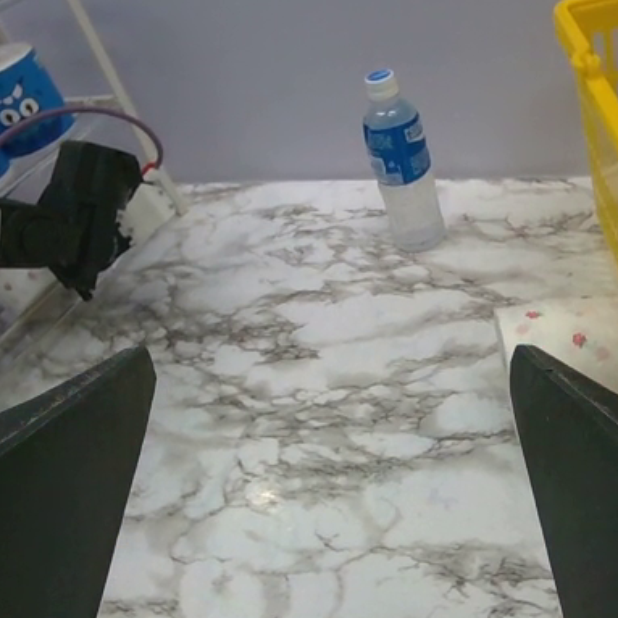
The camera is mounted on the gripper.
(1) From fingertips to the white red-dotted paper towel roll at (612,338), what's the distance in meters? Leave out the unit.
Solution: 0.358
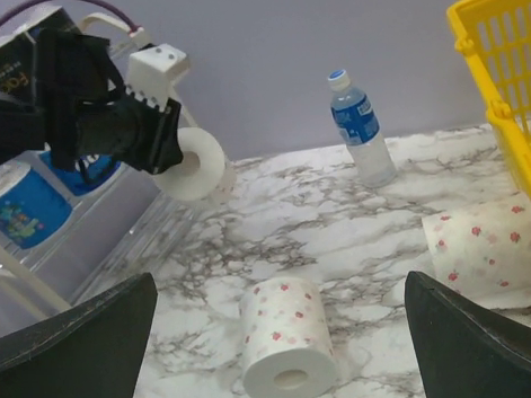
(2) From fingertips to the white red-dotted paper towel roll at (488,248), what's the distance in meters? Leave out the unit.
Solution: 0.382
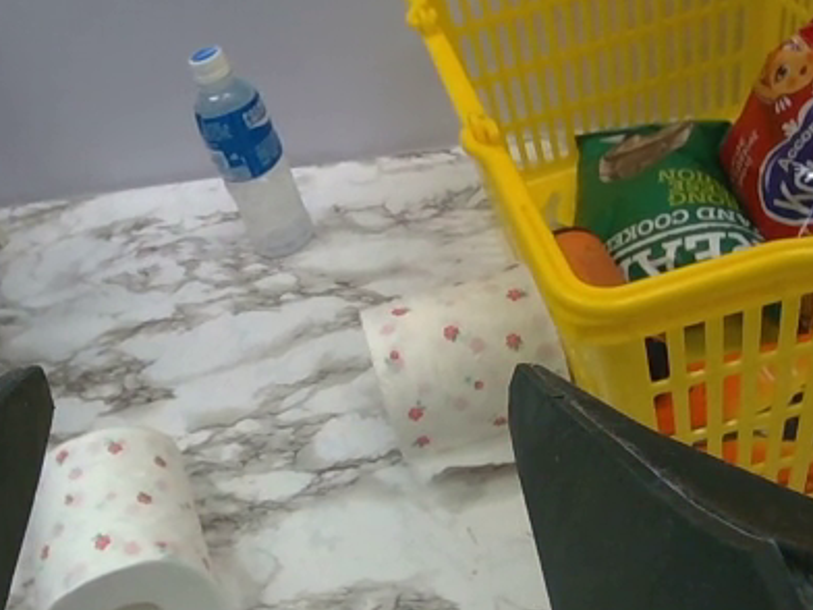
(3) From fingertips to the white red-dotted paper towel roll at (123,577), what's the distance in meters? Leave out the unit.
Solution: 0.363
